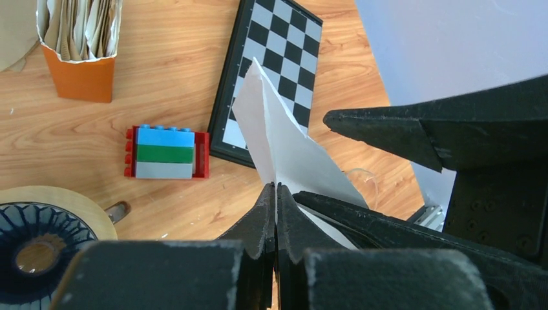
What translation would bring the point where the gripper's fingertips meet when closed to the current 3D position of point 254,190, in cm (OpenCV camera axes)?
(-3.7, 3.5, 30.2)

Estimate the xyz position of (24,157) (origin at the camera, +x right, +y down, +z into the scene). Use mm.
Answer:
(-280, 0, 304)

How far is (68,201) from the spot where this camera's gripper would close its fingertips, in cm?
19.6

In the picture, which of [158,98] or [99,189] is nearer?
[99,189]

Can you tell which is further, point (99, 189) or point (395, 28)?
point (395, 28)

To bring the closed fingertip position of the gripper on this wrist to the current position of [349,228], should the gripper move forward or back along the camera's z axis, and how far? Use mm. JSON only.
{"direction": "back", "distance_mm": 39}

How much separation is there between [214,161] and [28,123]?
0.719 feet

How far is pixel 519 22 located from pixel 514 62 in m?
0.071

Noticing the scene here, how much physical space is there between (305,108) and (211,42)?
190 millimetres

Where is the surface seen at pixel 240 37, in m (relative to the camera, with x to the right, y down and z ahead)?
(-0.060, -0.188, 0.437)

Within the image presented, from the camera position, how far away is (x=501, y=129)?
0.315ft

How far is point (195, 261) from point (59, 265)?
0.874ft

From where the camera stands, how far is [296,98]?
479 mm

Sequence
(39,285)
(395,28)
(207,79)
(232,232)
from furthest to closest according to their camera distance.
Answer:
(395,28)
(207,79)
(39,285)
(232,232)

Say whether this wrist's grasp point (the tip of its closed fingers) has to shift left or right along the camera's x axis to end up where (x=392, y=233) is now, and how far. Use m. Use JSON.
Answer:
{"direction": "right", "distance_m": 0.042}

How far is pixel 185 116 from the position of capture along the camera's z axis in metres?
0.409

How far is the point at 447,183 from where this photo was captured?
70.9cm

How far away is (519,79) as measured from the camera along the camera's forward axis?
0.531m

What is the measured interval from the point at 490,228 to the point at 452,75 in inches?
24.29

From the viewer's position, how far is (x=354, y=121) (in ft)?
0.428

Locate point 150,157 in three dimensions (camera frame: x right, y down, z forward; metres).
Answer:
(-0.150, 0.000, 0.325)

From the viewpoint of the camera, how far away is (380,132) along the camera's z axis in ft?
0.430

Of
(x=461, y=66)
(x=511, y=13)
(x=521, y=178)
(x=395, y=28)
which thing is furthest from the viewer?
(x=395, y=28)

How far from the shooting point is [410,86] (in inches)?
27.20

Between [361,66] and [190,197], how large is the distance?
49.0cm

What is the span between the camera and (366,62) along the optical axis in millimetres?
663

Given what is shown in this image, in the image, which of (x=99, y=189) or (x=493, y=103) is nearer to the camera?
(x=493, y=103)
